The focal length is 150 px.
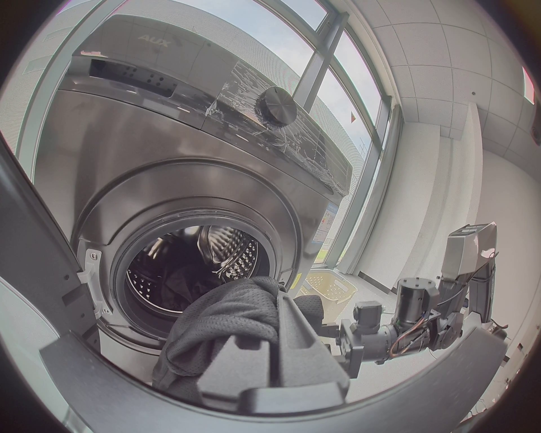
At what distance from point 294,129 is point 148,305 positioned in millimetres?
455

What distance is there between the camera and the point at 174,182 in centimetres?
15.8

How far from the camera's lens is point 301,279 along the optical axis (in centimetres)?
40.4

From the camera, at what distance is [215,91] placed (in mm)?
127

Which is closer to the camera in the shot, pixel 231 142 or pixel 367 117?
pixel 231 142

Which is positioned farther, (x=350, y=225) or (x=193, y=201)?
(x=350, y=225)

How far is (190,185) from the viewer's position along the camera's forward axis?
0.171 metres

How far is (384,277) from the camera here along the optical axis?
175.1 cm

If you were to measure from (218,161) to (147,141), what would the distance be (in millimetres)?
86

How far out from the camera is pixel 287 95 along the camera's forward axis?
0.174 m

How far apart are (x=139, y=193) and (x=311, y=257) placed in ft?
1.280

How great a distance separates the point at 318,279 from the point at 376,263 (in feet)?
5.820

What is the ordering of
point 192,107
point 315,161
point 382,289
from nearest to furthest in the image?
point 192,107
point 315,161
point 382,289

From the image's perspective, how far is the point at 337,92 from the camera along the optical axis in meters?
1.084

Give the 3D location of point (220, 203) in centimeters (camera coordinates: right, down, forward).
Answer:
(-7.2, -1.8, 20.4)

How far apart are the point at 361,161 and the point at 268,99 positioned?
2.048 metres

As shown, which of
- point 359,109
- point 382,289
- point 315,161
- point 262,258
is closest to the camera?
point 315,161

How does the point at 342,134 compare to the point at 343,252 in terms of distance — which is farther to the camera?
the point at 343,252

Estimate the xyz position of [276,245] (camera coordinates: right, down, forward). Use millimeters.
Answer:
(12, 60, 294)

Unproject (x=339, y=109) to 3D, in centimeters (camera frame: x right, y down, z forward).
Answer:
(69.2, -106.3, 117.7)

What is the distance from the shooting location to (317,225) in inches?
13.56

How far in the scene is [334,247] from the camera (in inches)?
77.13
